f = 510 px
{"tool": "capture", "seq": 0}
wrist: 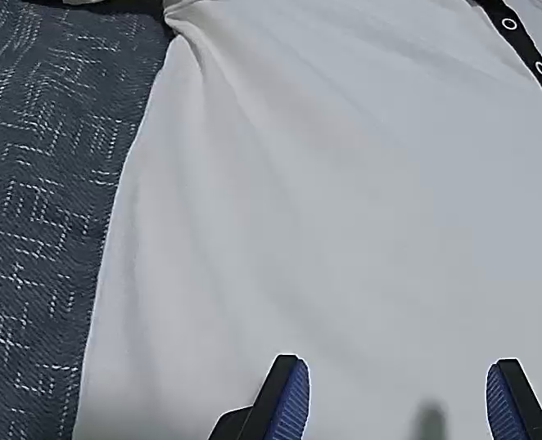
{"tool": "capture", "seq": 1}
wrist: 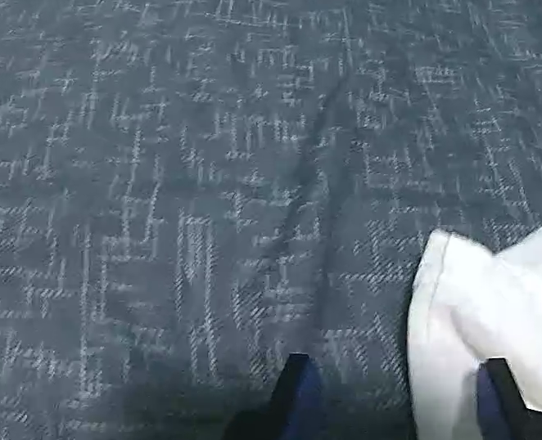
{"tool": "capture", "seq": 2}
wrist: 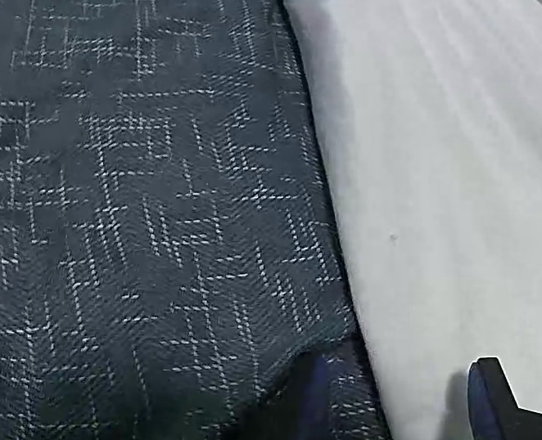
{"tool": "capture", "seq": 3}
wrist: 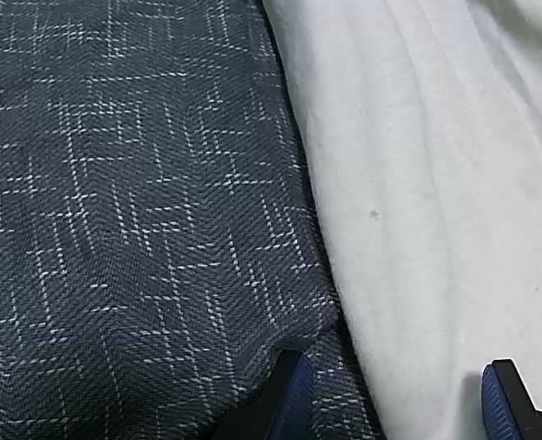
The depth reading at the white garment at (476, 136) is 15.9 cm.
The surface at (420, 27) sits 17.0 cm from the camera.
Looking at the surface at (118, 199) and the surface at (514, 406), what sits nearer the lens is the surface at (514, 406).
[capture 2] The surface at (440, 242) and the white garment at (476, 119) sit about 5.8 cm from each other.
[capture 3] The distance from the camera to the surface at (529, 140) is 16.6 cm.
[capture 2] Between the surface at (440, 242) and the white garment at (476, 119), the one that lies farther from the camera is the white garment at (476, 119).
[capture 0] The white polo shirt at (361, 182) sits 17.5 cm from the camera.
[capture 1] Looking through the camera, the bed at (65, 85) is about 17.7 cm away.
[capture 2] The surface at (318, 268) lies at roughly 13.5 cm from the camera.
